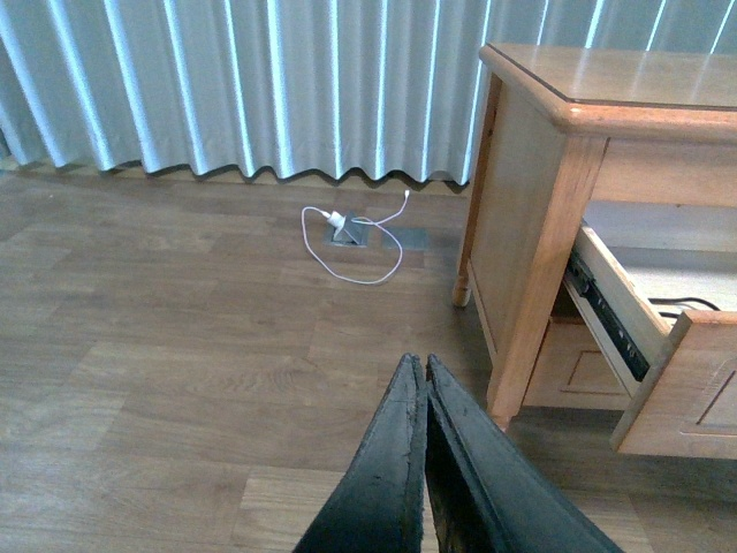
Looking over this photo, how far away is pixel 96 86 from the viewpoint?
1.401 metres

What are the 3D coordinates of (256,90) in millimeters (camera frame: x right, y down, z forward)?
(-342, -588, 1396)

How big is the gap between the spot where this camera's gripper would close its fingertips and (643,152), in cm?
42.7

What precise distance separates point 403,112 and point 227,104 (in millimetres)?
550

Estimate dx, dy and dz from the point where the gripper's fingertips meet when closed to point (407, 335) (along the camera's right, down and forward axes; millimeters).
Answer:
(70, 86, 838)

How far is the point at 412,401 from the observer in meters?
0.082

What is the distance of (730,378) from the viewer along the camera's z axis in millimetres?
329

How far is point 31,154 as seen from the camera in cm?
157.0

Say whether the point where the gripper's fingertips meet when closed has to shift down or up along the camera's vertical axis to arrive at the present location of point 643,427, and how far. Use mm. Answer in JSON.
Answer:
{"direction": "down", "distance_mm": 95}

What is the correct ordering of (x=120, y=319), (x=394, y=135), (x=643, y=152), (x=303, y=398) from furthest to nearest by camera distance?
(x=394, y=135) > (x=120, y=319) > (x=303, y=398) > (x=643, y=152)

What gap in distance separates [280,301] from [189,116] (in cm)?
77.2

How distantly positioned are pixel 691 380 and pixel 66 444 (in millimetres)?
813

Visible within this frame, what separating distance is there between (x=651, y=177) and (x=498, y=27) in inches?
41.07

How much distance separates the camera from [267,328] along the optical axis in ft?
3.098

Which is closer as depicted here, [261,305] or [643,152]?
[643,152]

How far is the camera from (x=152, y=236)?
1.252 metres

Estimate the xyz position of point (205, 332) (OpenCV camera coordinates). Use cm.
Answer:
(-32.9, 10.0, 92.8)

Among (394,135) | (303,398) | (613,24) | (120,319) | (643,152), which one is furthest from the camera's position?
(394,135)

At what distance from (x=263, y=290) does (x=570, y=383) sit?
0.690 metres

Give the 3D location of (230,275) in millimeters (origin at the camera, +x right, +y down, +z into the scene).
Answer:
(-329, -17, 1101)

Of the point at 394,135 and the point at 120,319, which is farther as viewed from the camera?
the point at 394,135

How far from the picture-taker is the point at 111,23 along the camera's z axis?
1.261 meters

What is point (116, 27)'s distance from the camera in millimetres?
1276

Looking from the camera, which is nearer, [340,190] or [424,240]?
[424,240]

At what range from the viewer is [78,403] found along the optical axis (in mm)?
769

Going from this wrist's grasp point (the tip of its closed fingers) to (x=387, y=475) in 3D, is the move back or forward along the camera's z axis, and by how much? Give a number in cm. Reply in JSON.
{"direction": "back", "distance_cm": 3.5}
